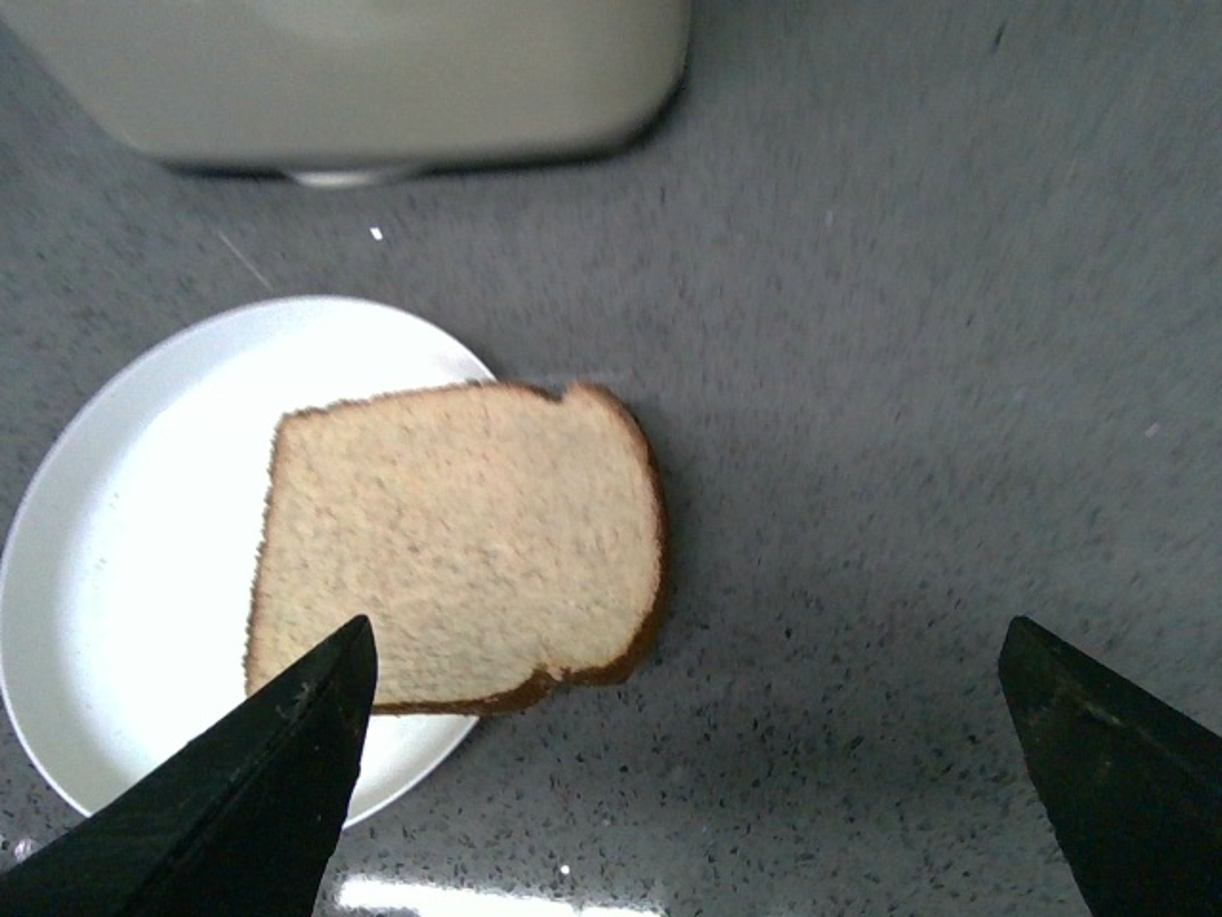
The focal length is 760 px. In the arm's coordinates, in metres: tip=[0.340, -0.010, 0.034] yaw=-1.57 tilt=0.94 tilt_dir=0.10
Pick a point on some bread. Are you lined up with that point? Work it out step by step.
Bread: pixel (485, 516)
Where the gripper would land if lowered straight down: (697, 730)
Gap right in the image ≈ -0.061 m
Gap up in the image ≈ 0.059 m
Image right, in the arm's axes = (cos(yaw), sin(yaw)) = (cos(-1.57), sin(-1.57)) = (0.001, -1.000)
Image up, in the arm's axes = (-sin(yaw), cos(yaw)) = (1.000, 0.001)
Move = gap right · image right + gap up · image up = -0.061 · (0.001, -1.000) + 0.059 · (1.000, 0.001) = (0.059, 0.061) m
Goal = tip + move = (0.340, -0.010) + (0.059, 0.061) = (0.399, 0.051) m
Distance to move = √(0.059² + 0.061²) = 0.085 m
Lined up (within 0.02 m)? 0.085 ≥ 0.02, so no
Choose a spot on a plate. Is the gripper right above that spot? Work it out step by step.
Plate: pixel (138, 526)
Where the gripper would land if lowered straight down: (697, 730)
Gap right in the image ≈ -0.197 m
Gap up in the image ≈ 0.068 m
Image right, in the arm's axes = (cos(yaw), sin(yaw)) = (cos(-1.57), sin(-1.57)) = (0.001, -1.000)
Image up, in the arm's axes = (-sin(yaw), cos(yaw)) = (1.000, 0.001)
Move = gap right · image right + gap up · image up = -0.197 · (0.001, -1.000) + 0.068 · (1.000, 0.001) = (0.068, 0.197) m
Goal = tip + move = (0.340, -0.010) + (0.068, 0.197) = (0.408, 0.187) m
Distance to move = √(0.068² + 0.197²) = 0.208 m
Lined up (within 0.02 m)? 0.208 ≥ 0.02, so no
